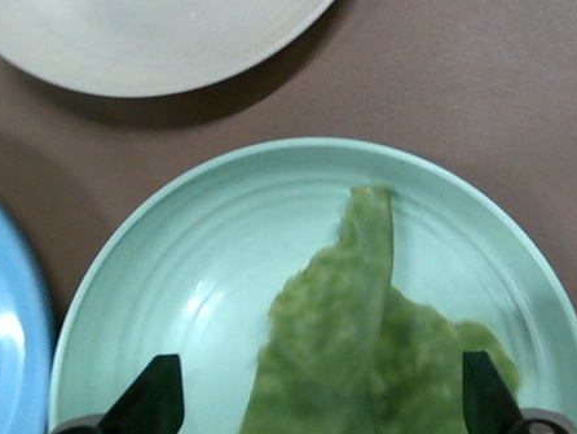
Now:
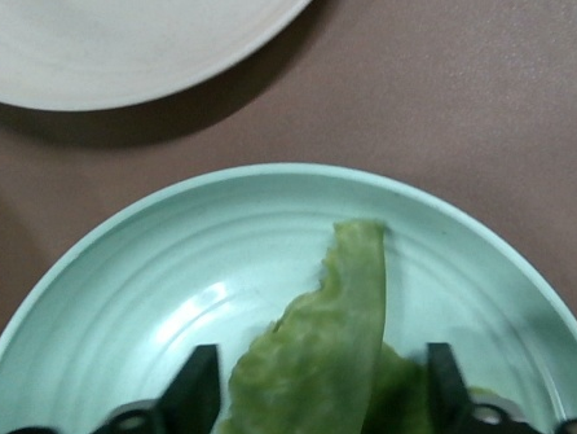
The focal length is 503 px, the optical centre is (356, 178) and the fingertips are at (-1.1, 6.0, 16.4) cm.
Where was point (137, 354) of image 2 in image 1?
[187, 299]
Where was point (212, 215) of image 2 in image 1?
[249, 183]
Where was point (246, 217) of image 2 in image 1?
[278, 183]
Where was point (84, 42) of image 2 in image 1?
[137, 39]
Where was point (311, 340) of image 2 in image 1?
[333, 281]
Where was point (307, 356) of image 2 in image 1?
[330, 294]
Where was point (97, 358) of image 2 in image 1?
[154, 304]
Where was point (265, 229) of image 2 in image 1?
[294, 193]
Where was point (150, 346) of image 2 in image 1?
[198, 292]
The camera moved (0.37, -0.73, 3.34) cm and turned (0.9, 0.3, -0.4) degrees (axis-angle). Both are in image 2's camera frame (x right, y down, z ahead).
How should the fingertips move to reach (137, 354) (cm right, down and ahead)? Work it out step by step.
In image 1: (187, 299)
Lens distortion: small
Corrected for the turn = (187, 299) rotated by (-0.9, -0.3, 0.4) degrees = (183, 306)
Disparity in y = 306 − 354 = -48 px
Pixels from centre = 306 − 178 = 128 px
Depth = (focal length × move down − pixels from centre × move ahead) ÷ disparity = (503 × (-0.73) − 128 × 3.34) ÷ (-48) = (-367.19 − 427.52) ÷ (-48) = -794.71 ÷ (-48) = 16.6 cm
Right of the camera = (x − centre x) × depth ÷ focal length = (137 − 356) × 16.6 ÷ 503 = -7.2 cm
Down from the camera = (y − centre y) × depth ÷ focal length = (354 − 178) × 16.6 ÷ 503 = 5.8 cm
Offset = (right, down, depth) − fingertips = (-7.2, 5.8, 16.6) − (-1.1, 6.0, 16.4) = (-6.1, -0.2, 0.2) cm
Would the fingertips close on that exact spot? no
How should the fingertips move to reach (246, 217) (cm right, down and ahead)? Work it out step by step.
In image 1: (278, 183)
Lens distortion: small
Corrected for the turn = (278, 183) rotated by (-0.9, -0.3, 0.4) degrees = (275, 190)
Disparity in x = 275 − 246 = 29 px
Pixels from centre = 275 − 356 = -81 px
Depth = (focal length × move right − pixels from centre × move ahead) ÷ disparity = (503 × 0.37 − (-81) × 3.34) ÷ 29 = (186.11 − (-270.54)) ÷ 29 = 456.65 ÷ 29 = 15.7 cm
Right of the camera = (x − centre x) × depth ÷ focal length = (246 − 356) × 15.7 ÷ 503 = -3.4 cm
Down from the camera = (y − centre y) × depth ÷ focal length = (217 − 178) × 15.7 ÷ 503 = 1.2 cm
Offset = (right, down, depth) − fingertips = (-3.4, 1.2, 15.7) − (-1.1, 6.0, 16.4) = (-2.3, -4.8, -0.7) cm
Would the fingertips close on that exact spot? no
